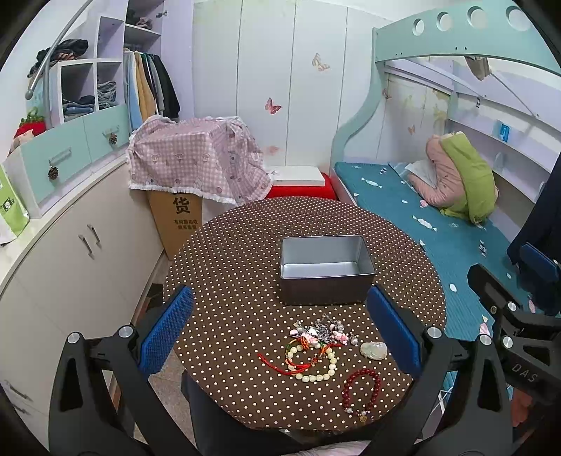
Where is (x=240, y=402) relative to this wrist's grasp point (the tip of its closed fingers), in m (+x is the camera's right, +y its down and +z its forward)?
(-0.050, 0.189, 0.073)

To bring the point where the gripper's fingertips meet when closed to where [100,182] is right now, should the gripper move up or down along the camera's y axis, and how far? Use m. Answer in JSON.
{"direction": "up", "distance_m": 0.228}

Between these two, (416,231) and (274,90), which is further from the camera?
(274,90)

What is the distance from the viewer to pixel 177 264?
0.401 meters

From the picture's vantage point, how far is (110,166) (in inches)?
30.35

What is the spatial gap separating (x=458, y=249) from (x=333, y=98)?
1357 millimetres

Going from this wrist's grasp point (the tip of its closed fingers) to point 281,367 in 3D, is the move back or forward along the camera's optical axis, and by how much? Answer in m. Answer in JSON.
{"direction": "forward", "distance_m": 0.119}

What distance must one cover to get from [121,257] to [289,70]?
161.9 cm

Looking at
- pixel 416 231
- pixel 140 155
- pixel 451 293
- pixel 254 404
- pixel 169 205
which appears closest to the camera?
pixel 254 404

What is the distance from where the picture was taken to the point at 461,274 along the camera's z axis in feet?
2.347

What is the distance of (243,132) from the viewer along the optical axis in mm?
1293

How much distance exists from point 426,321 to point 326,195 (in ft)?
4.300

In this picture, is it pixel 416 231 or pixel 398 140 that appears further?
pixel 398 140

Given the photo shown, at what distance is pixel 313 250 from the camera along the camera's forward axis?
387 millimetres

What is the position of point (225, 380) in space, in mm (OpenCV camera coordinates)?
(-74, 206, 228)

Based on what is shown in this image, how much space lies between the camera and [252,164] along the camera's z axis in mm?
1450

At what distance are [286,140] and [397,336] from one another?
171.2cm

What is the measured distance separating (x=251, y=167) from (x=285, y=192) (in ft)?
0.972

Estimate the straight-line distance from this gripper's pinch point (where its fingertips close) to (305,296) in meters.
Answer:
0.206

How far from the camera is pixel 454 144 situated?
1026mm

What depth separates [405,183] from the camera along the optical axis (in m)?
1.465

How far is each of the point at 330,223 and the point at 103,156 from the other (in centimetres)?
108.5

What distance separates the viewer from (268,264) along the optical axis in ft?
1.362

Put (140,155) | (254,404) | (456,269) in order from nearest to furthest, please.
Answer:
(254,404)
(456,269)
(140,155)

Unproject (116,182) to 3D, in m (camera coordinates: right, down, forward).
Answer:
(-0.787, -0.212, 0.797)

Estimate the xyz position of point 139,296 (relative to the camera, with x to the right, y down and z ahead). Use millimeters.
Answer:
(-816, 408, 1003)

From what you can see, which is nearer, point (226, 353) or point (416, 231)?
point (226, 353)
